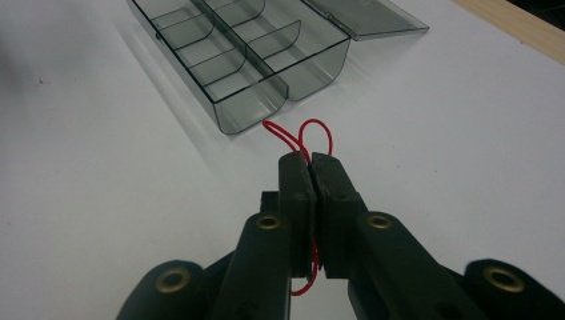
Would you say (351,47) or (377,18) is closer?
(351,47)

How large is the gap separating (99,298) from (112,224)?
0.044 metres

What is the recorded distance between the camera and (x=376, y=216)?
2.93 inches

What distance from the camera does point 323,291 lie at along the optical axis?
0.168 meters

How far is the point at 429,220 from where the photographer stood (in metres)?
0.191

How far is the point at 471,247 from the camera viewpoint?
0.182 meters

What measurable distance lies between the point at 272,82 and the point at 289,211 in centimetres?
14.1

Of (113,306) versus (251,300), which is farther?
(113,306)

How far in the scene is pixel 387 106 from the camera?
0.243m

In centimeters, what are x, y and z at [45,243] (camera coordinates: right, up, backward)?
(-14.8, -5.2, -18.1)

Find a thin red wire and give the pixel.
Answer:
[300, 136]

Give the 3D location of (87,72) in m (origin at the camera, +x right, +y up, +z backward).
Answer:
(-0.176, 0.080, -0.260)

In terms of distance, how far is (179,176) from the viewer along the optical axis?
20.6 centimetres

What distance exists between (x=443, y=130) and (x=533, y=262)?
106mm

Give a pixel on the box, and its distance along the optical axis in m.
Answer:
[253, 60], 0.251 m

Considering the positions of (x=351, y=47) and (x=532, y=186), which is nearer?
(x=532, y=186)

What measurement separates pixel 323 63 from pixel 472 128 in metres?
0.132

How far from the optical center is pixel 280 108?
0.240m

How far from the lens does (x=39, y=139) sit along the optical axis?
0.727 ft
